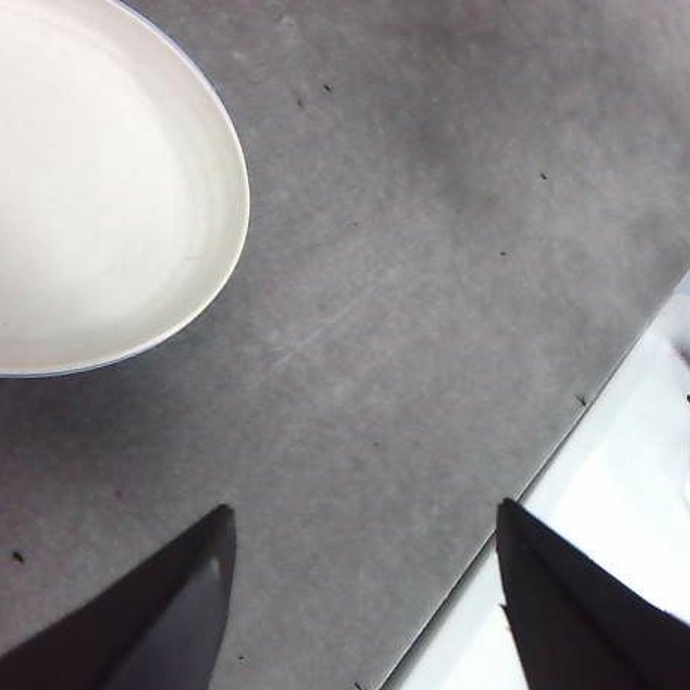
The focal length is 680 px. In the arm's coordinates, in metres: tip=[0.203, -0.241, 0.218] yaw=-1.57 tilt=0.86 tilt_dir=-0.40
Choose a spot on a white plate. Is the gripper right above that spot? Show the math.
White plate: pixel (30, 178)
Where the gripper would land: (181, 603)
Error right in the picture ≈ -0.089 m
Error up in the picture ≈ 0.175 m
Picture right, in the arm's axes = (cos(yaw), sin(yaw)) = (cos(-1.57), sin(-1.57)) = (0.001, -1.000)
Picture up, in the arm's axes = (-sin(yaw), cos(yaw)) = (1.000, 0.001)
Move = error right × picture right + error up × picture up = -0.089 × (0.001, -1.000) + 0.175 × (1.000, 0.001) = (0.175, 0.089) m
Target = tip + move = (0.203, -0.241) + (0.175, 0.089) = (0.378, -0.152) m
Length of the move = √(0.175² + 0.089²) = 0.196 m
Lined up (within 0.02 m)? 0.196 ≥ 0.02, so no
